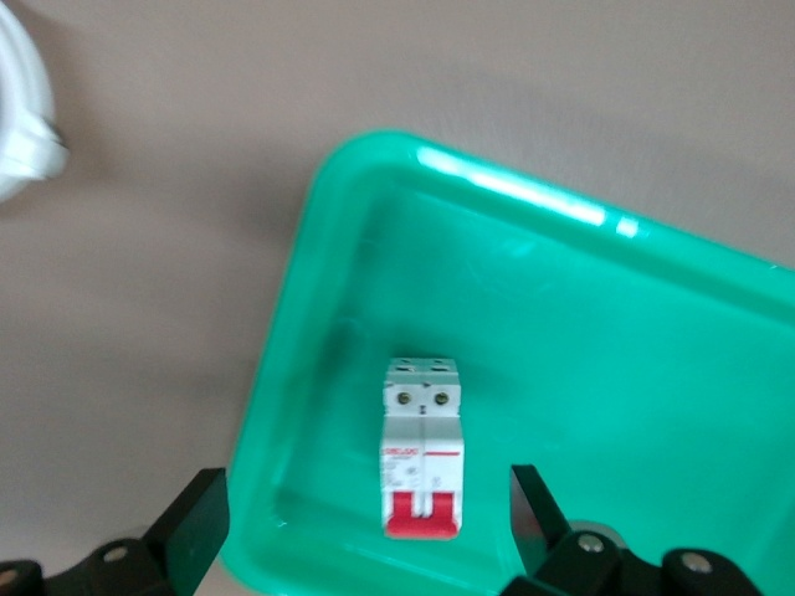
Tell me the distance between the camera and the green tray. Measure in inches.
9.9in

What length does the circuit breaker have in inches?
3.5in

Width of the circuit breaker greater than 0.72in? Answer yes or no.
Yes

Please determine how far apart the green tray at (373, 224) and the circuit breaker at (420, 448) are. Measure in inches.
4.5in

